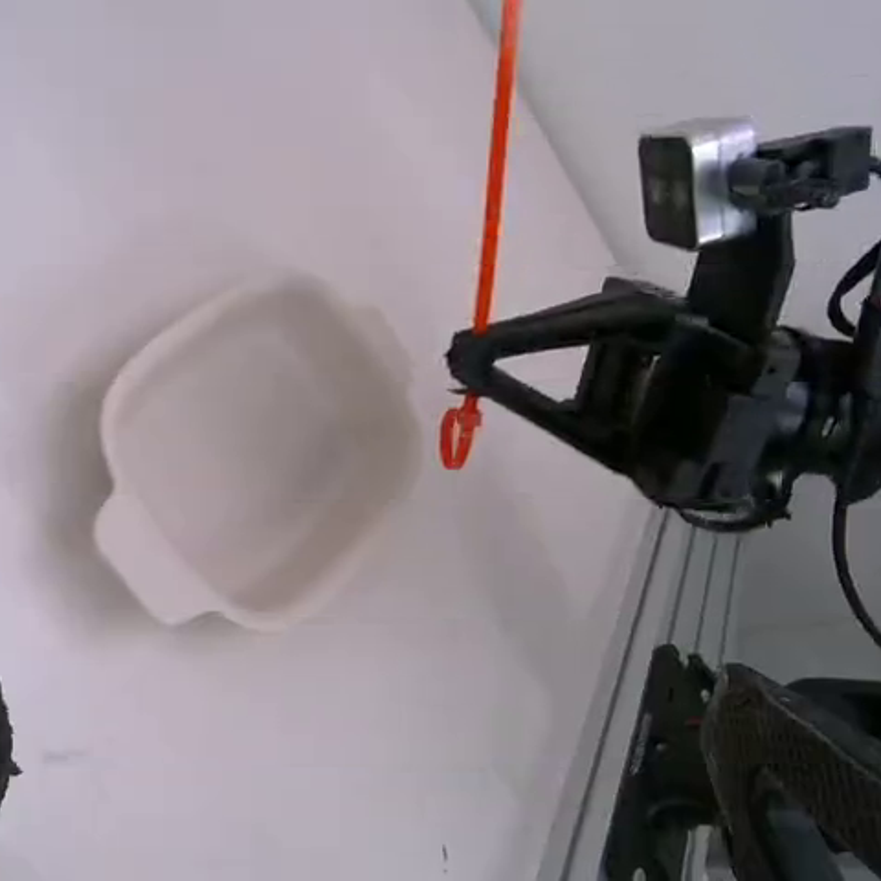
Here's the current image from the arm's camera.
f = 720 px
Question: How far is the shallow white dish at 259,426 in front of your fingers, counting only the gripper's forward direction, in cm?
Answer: Approximately 29.6 cm

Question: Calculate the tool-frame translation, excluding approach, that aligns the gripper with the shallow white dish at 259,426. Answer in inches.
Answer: Left 2.1 in; down 3.7 in

